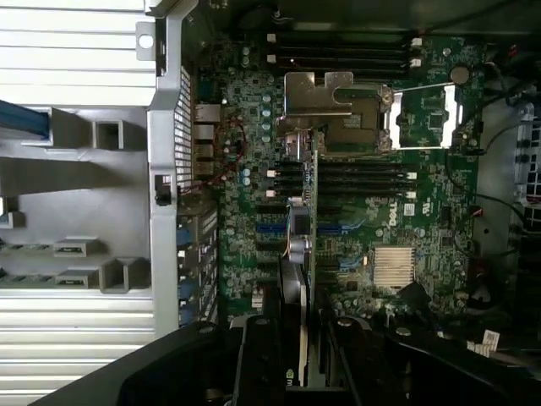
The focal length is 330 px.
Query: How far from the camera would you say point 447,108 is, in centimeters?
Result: 31.0 centimeters
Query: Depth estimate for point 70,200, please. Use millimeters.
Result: 375 millimeters
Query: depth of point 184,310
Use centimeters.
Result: 25.0 centimeters
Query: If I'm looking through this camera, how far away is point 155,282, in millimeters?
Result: 215 millimeters
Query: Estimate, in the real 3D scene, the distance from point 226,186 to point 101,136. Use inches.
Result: 5.4 inches
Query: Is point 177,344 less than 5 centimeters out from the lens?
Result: No
